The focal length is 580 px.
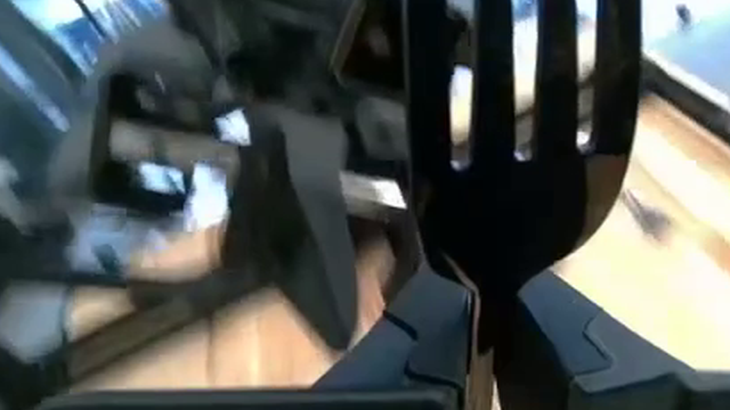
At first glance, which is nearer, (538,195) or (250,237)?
(538,195)

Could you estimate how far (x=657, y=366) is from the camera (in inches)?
2.38

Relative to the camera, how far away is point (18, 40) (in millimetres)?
2178

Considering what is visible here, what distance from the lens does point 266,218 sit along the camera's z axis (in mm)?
193

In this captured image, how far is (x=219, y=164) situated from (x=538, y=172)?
14.6cm

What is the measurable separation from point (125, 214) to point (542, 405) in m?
0.175

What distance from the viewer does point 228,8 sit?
244 mm

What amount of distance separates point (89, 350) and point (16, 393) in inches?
2.82

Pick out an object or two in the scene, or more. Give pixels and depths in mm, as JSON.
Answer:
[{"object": "black fork", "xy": [492, 47], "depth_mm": 70}]

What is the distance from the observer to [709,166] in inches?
19.65

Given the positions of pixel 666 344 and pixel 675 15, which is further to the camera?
pixel 675 15

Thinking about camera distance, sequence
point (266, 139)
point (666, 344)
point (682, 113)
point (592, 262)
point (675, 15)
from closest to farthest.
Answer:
point (266, 139) → point (666, 344) → point (592, 262) → point (682, 113) → point (675, 15)

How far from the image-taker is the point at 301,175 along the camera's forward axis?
18.2cm

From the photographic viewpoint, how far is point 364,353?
0.066 m

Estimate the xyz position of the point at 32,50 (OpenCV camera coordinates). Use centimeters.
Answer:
(-120.5, -56.6, 219.3)

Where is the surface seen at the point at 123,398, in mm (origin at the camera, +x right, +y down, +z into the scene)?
(-15, 12, 38)

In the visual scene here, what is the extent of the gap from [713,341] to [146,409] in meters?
0.452

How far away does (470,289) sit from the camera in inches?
3.25
